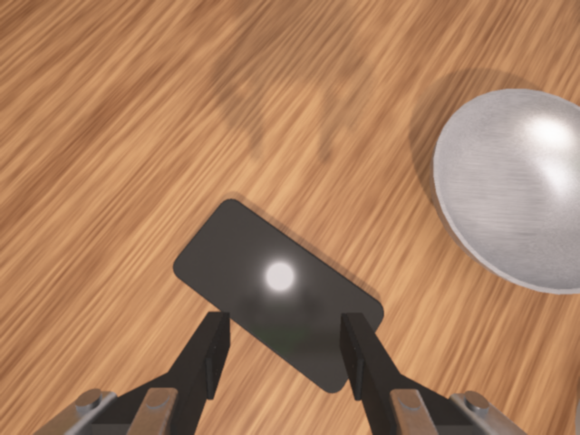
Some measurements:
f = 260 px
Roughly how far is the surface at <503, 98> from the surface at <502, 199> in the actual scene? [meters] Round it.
0.08 meters
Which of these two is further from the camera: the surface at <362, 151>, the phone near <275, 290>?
The surface at <362, 151>
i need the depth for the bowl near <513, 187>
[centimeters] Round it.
21 centimeters
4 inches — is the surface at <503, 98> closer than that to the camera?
Nope
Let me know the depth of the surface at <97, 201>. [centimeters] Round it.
20 centimeters
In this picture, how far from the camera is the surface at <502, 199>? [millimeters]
210 millimeters
